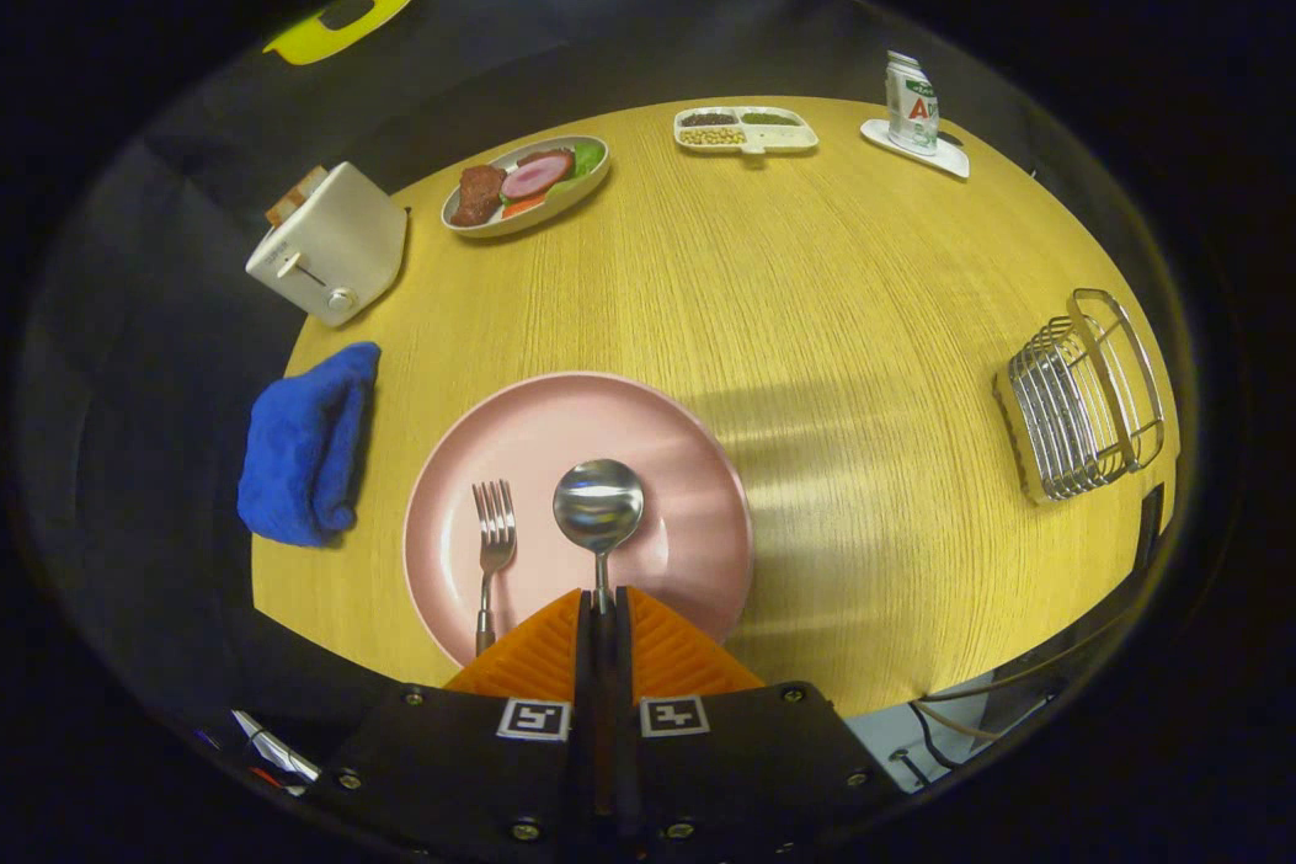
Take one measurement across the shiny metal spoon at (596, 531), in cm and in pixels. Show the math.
Real span ≈ 3.1 cm
Edge pixels: (555, 518), (623, 541)
Span in pixels = √((623 - 555)² + (541 - 518)²) = 72 px
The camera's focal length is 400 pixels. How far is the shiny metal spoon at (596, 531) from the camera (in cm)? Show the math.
Distance = focal length × real span / span in pixels = 400 × 3.1 / 72 = 17.2 cm
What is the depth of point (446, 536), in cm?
22.2
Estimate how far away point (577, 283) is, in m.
0.283
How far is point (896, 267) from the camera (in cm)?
20.6
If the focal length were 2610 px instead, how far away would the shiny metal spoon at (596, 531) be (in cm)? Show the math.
Distance = focal length × real span / span in pixels = 2610 × 3.1 / 72 = 112.4 cm
